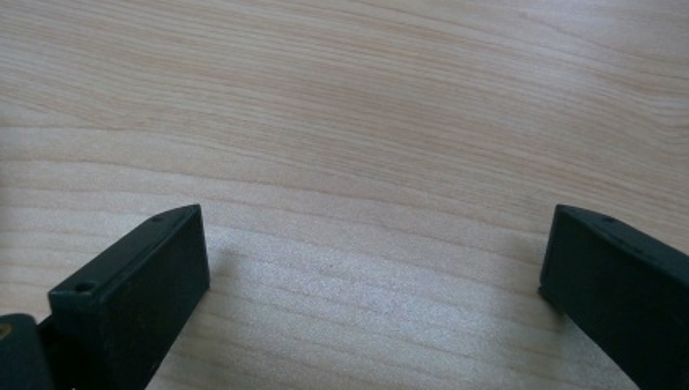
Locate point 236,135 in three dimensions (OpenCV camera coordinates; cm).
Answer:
(-3.6, -2.0, 11.9)

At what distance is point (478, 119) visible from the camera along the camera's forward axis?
121 mm

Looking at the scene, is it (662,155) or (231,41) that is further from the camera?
(231,41)

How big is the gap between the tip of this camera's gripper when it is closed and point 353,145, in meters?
0.026

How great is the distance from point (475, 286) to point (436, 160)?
4.1cm

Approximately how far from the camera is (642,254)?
62 mm

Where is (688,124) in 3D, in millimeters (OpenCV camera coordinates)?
(118, -25, 120)

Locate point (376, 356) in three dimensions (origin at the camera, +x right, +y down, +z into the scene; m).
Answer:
(0.008, 0.041, 0.089)

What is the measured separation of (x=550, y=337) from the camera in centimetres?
9.1

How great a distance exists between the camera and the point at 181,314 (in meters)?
0.074

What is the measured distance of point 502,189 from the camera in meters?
0.110

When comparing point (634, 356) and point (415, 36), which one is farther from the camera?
point (415, 36)

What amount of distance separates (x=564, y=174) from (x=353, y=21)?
98 millimetres

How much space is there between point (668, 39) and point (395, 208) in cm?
13.4

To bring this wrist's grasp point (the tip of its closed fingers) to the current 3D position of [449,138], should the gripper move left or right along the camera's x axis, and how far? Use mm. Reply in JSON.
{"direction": "right", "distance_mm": 27}

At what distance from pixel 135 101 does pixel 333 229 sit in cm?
8.7

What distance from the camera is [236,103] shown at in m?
0.125

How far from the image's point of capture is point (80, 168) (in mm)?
113

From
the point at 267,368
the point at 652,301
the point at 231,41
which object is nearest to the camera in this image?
the point at 652,301

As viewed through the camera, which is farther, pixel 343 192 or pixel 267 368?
pixel 343 192

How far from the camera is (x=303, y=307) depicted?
0.309 feet

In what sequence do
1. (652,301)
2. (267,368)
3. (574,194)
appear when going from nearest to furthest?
(652,301) < (267,368) < (574,194)

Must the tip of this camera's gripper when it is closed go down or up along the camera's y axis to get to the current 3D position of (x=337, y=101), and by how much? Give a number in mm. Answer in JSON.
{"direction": "up", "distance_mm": 42}

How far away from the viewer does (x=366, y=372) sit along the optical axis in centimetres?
8.7

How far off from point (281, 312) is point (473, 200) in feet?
0.214

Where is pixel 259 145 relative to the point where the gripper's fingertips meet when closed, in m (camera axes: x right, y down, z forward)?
(-0.037, -0.025, 0.005)

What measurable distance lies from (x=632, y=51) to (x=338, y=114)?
0.118 meters
